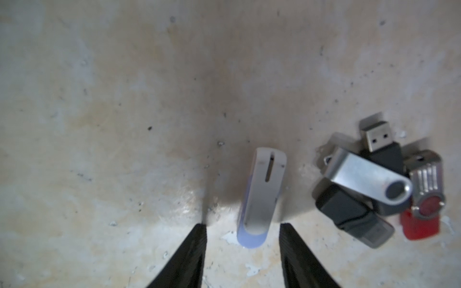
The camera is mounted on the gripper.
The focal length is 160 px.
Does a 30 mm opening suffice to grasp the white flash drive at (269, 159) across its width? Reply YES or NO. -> YES.
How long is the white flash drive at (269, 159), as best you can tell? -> I'd say 58 mm.
